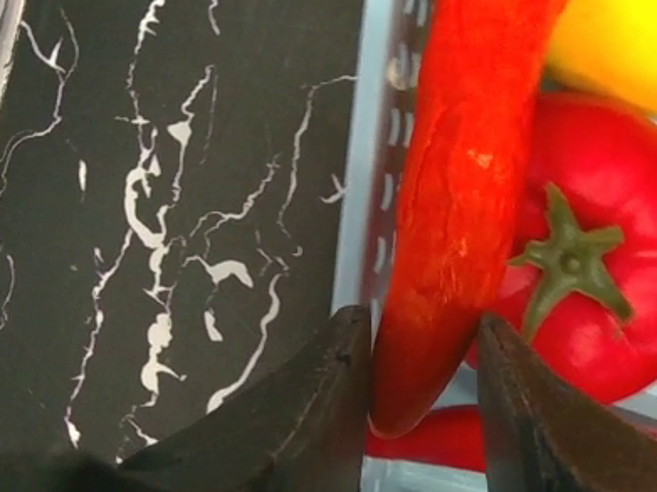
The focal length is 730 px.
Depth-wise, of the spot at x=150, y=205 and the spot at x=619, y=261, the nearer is the spot at x=619, y=261.
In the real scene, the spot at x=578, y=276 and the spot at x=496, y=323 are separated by 0.04 m, point to point.
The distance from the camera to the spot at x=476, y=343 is 0.14 m.
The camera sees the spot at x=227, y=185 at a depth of 0.25 m.
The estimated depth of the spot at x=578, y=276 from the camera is 0.16 m.
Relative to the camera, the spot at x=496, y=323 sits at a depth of 0.13 m.
